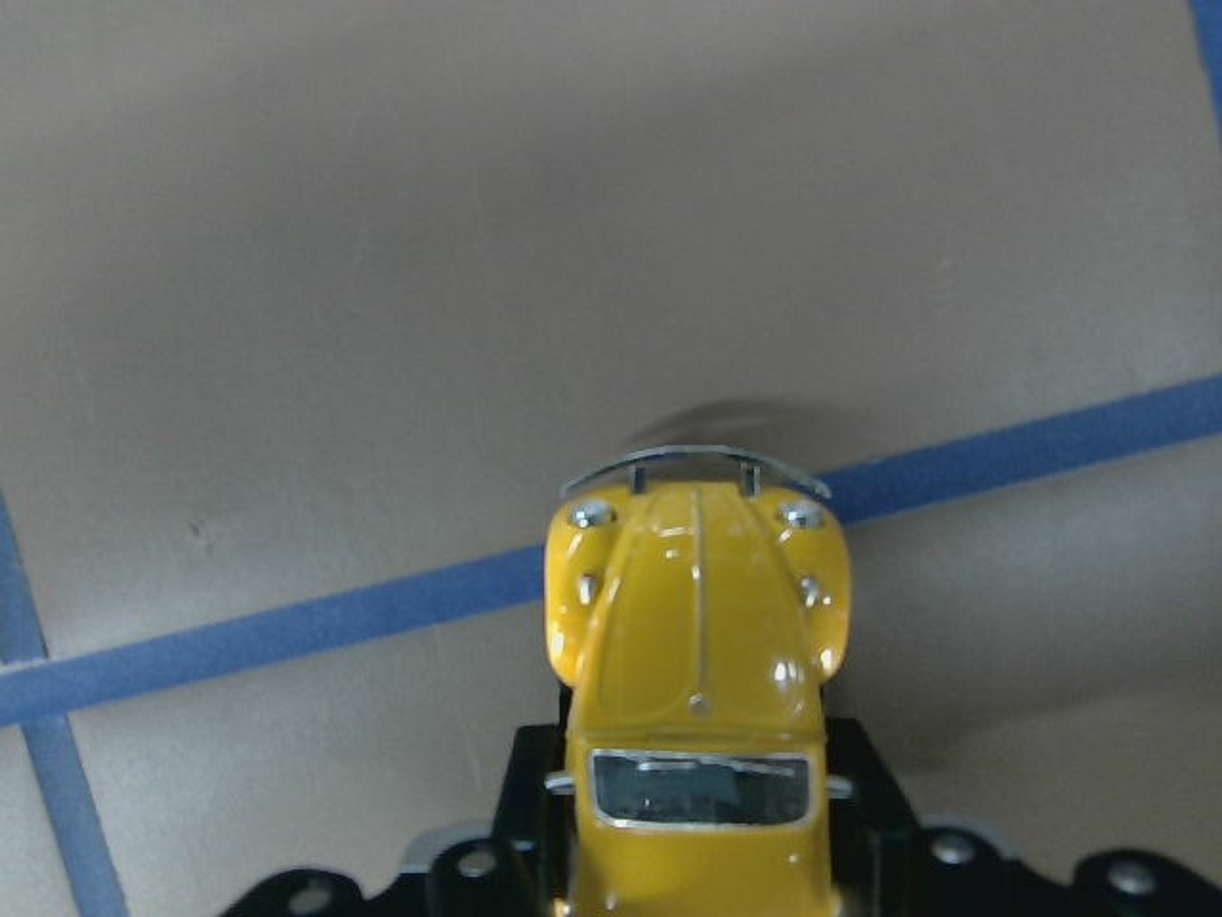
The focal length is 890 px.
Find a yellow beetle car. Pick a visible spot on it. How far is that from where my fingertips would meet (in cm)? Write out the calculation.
Where the fingertips would meet: at (684, 779), depth ≈ 16.0 cm
Yellow beetle car: at (697, 583), depth ≈ 12.9 cm
Forward = object depth − fingertip depth = 12.9 − 16.0 = -3.1 cm
Right of the fingertips ≈ -0.1 cm
Down from the fingertips ≈ -4.0 cm
Straight-line distance = √(forward² + right² + down²) = √((-3.1)² + (-0.1)² + (-4.0)²) = 5.1 cm
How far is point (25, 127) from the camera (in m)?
0.17
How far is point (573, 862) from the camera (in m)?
0.12
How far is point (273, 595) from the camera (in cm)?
17.1
